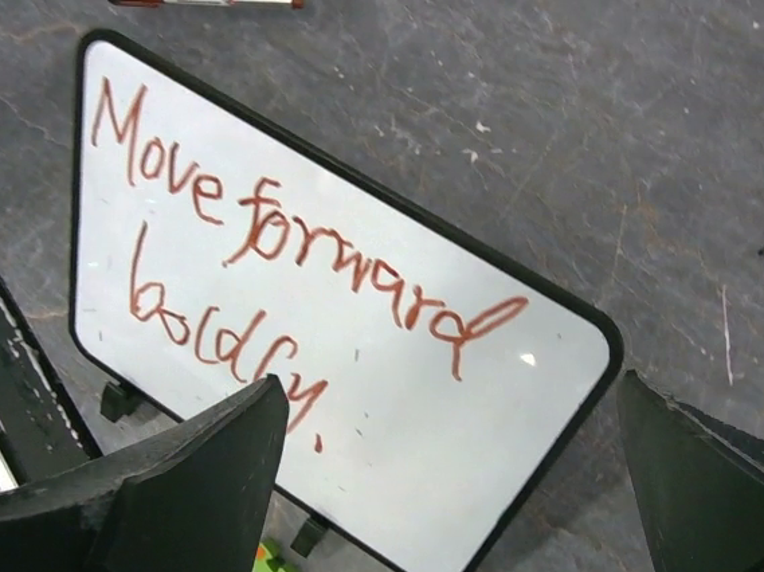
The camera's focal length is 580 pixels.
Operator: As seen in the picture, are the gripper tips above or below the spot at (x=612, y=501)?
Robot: above
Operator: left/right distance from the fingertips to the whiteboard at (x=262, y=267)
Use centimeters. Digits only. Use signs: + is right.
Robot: -9.7
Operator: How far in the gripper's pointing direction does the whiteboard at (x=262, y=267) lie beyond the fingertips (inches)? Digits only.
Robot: 4.9
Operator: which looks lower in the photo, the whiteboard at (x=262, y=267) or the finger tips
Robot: the finger tips
